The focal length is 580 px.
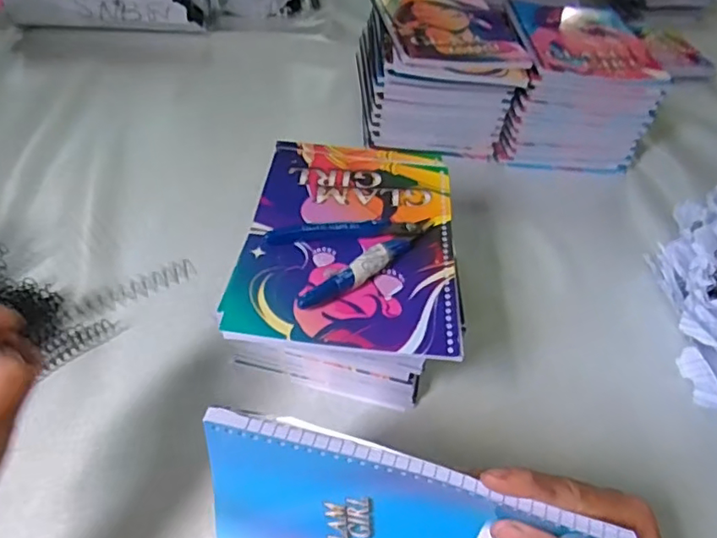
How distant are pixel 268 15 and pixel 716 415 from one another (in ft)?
2.645

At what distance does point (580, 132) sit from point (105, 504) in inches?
23.57

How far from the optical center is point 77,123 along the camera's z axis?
0.694 meters

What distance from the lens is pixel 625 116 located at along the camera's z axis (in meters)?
0.657

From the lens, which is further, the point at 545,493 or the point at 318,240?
the point at 318,240

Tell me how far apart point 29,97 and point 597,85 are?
0.673m

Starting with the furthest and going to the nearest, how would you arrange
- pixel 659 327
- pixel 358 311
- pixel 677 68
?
pixel 677 68 → pixel 659 327 → pixel 358 311

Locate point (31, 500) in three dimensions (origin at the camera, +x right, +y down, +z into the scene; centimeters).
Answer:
(-20.9, 14.8, 37.1)

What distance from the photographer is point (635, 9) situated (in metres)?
1.055

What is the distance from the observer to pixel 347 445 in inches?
10.40

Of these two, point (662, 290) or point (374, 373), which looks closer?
point (374, 373)

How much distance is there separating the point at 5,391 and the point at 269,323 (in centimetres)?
14.0

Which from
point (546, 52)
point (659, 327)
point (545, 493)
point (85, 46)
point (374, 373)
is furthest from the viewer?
point (85, 46)

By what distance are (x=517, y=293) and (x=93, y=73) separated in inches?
24.30

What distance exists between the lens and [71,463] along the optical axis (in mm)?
391

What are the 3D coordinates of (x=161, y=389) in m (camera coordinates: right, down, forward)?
(-0.149, 0.092, 0.441)

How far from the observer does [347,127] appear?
2.414 ft

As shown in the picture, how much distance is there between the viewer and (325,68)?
31.77 inches

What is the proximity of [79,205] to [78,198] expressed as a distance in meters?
0.013

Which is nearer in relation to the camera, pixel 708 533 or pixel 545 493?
pixel 545 493

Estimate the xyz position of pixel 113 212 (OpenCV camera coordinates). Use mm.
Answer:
(-246, -56, 583)

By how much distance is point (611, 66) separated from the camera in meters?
0.654

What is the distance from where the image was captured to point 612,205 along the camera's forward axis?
67.3 centimetres
